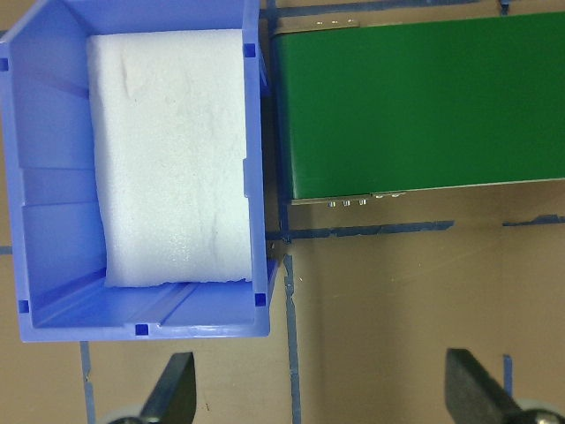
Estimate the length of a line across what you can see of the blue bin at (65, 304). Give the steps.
True size ~ 21.5 cm
Edges: (7, 176), (261, 161)
Apparent size = sqrt((261 - 7)**2 + (176 - 161)**2) = 254 px
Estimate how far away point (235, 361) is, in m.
0.486
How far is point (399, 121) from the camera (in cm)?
39.1
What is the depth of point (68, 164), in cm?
40.5
